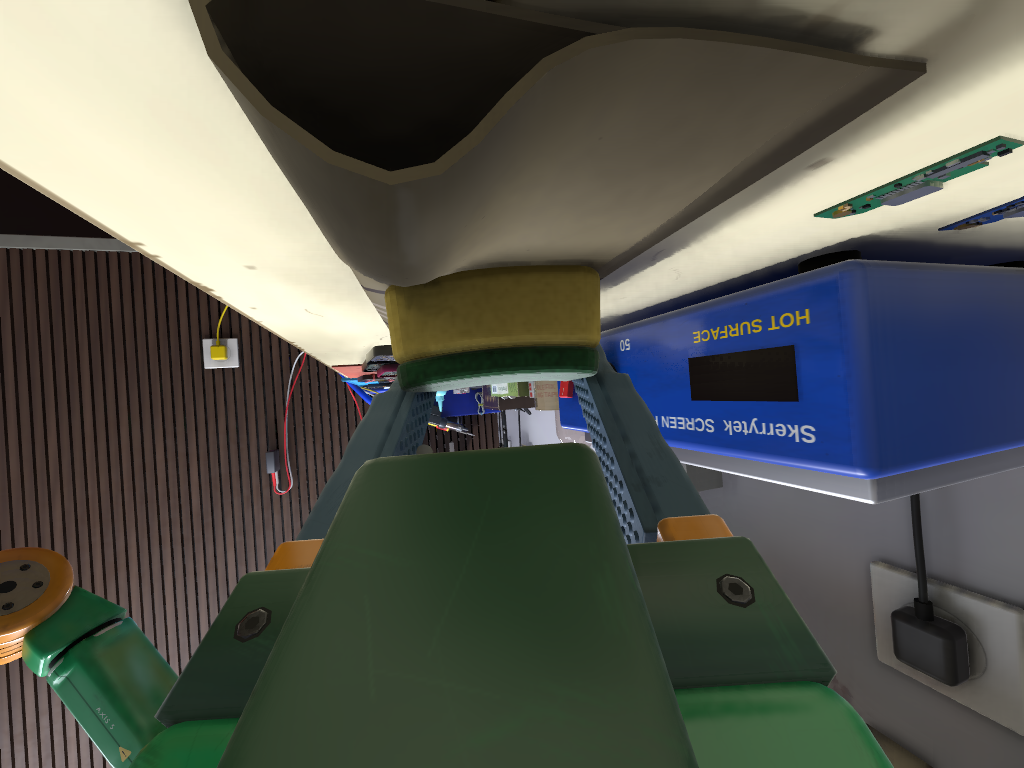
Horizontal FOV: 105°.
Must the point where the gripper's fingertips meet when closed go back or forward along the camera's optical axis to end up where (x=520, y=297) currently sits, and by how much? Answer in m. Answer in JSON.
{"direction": "back", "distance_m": 0.055}

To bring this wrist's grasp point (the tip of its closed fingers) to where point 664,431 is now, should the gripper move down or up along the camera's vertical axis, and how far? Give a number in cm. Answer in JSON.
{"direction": "down", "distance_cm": 3.6}

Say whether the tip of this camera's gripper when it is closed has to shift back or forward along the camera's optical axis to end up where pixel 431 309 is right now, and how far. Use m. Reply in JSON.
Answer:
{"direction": "back", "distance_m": 0.055}

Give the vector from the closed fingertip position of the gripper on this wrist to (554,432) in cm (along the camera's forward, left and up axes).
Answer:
(77.7, -10.6, -12.7)

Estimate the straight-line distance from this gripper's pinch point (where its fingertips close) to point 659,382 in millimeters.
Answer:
90

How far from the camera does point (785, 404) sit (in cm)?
14.3

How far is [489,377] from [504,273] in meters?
0.031

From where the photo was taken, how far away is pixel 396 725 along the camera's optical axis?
0.086 feet

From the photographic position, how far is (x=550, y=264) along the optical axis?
0.117m

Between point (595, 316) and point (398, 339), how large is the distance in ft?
0.190

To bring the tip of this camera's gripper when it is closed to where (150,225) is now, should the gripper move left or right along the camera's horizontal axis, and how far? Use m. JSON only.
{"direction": "left", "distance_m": 0.070}

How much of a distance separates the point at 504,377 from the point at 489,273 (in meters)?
0.033

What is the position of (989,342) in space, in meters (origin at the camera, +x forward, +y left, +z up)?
(0.141, -0.171, 0.015)

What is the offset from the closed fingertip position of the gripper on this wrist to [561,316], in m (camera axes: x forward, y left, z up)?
(-0.055, -0.018, 0.008)

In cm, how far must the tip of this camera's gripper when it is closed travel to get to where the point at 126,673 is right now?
42.8

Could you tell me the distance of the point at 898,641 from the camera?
29.8cm

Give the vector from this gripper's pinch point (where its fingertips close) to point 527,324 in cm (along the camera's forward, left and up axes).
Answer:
(-5.6, -0.8, 0.6)

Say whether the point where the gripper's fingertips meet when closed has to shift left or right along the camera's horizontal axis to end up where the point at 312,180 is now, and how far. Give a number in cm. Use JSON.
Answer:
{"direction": "left", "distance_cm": 1.8}

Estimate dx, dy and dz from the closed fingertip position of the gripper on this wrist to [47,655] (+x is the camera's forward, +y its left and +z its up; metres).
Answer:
(0.139, 0.358, -0.223)

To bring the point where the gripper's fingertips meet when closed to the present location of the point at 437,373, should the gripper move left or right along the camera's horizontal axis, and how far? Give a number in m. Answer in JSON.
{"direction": "left", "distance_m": 0.017}
